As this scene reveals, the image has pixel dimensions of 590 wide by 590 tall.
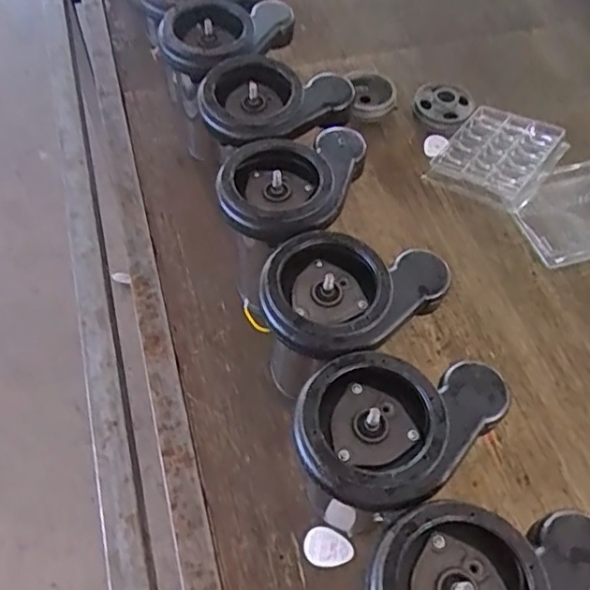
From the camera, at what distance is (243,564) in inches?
21.96

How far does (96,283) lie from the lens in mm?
699

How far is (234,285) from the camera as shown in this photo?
723mm

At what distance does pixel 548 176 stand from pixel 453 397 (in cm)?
50.3

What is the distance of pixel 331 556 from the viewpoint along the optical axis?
0.561 metres

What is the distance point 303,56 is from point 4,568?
4.014 feet

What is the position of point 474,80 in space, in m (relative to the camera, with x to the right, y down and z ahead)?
(0.307, -0.368, 1.010)

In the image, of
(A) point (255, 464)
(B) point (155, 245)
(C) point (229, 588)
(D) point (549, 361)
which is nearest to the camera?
(C) point (229, 588)

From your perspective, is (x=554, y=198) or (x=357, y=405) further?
(x=554, y=198)

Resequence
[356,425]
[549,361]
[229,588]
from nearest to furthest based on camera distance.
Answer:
[356,425]
[229,588]
[549,361]

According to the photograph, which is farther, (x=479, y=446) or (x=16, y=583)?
(x=16, y=583)

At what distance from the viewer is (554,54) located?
1044 millimetres

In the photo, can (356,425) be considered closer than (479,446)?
Yes

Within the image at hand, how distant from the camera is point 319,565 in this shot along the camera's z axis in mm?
560

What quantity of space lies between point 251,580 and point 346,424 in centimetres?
20.2

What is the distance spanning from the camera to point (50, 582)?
4.138ft

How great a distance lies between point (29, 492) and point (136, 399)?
314 mm

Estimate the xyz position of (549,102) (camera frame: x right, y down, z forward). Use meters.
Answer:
(0.428, -0.324, 0.991)

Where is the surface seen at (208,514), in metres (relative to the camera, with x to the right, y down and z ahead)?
(-0.086, 0.217, 0.583)

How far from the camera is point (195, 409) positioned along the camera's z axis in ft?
2.096

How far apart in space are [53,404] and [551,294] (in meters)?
1.162

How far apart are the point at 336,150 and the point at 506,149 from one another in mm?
352

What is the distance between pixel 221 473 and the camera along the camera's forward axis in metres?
0.607
